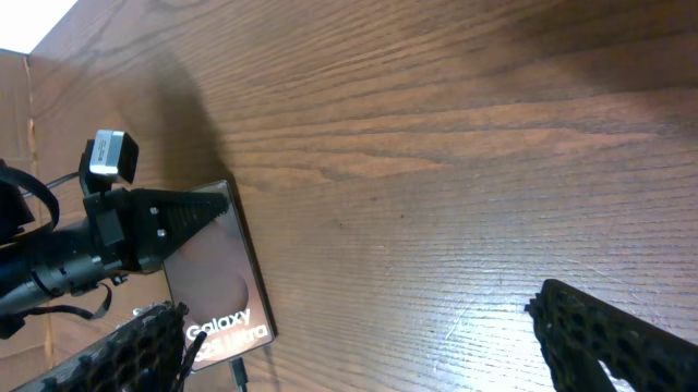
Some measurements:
Q1. Horizontal alignment with the phone @ (x=212, y=268) requires moving which way, left or right? Format: JSON
A1. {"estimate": "left"}

Q2. How far must I push the gripper forward so the fingertips line up with the phone @ (x=212, y=268) in millimetres? A rough figure will do. Format: JSON
A2. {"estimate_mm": 207}

